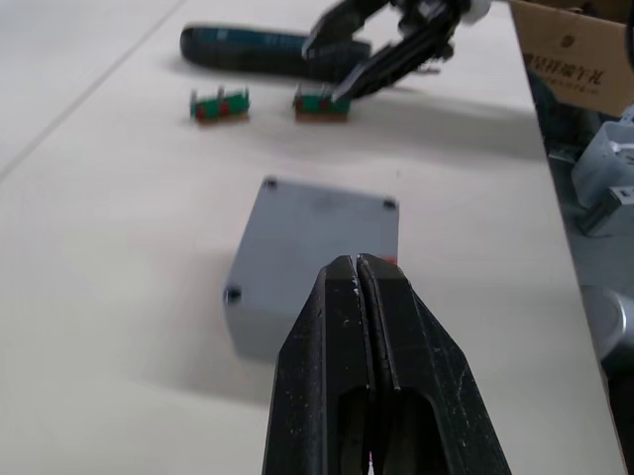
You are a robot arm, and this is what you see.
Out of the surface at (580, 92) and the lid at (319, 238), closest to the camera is the lid at (319, 238).
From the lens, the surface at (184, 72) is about 364 millimeters away.
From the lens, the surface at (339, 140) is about 312 millimeters away.
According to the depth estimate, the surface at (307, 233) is 183 millimeters from the camera.
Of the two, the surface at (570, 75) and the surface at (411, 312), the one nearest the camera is the surface at (411, 312).
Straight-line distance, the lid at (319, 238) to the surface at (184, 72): 271 millimeters.
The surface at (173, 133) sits 309 millimeters from the camera.
